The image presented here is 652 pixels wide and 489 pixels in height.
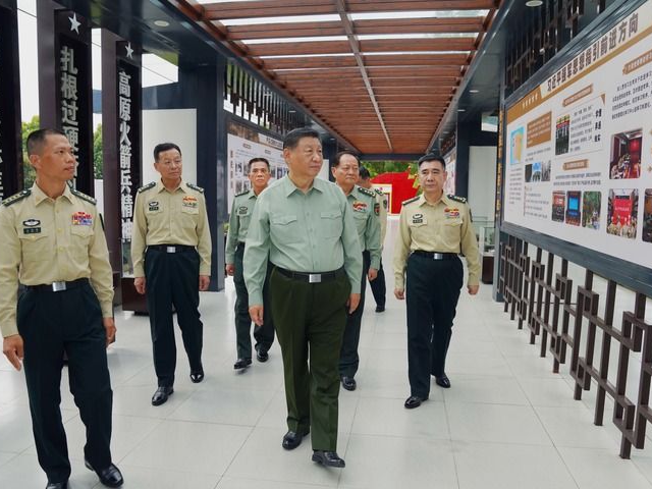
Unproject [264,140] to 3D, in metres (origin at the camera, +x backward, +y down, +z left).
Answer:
(-9.48, -1.86, 1.10)

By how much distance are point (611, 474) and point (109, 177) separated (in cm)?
570

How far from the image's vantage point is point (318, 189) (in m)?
2.56

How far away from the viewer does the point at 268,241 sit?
2609mm

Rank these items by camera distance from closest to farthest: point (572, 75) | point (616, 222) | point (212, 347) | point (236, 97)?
point (616, 222) → point (572, 75) → point (212, 347) → point (236, 97)

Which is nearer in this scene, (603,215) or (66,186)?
(66,186)

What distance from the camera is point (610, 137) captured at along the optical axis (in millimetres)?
2882

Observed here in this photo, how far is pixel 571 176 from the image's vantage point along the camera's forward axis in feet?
11.7

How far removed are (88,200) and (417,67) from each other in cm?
561

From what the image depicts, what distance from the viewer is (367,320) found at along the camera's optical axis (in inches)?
223

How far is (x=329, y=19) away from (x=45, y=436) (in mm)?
4574

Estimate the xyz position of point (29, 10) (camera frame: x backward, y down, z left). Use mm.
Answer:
(-5447, -2399, 3048)

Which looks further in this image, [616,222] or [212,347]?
[212,347]

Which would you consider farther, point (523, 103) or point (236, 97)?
point (236, 97)

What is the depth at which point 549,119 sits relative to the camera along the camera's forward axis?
4.10 metres

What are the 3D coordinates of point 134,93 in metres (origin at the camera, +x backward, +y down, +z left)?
(-6.52, -1.85, 2.34)

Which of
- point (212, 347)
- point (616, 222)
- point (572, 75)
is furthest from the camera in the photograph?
point (212, 347)

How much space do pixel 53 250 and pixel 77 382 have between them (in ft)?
1.91

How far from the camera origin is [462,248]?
345 cm

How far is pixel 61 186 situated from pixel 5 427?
1554 millimetres

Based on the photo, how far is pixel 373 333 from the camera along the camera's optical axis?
16.8 ft

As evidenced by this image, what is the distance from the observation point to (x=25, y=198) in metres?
2.21

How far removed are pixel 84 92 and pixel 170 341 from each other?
332 centimetres
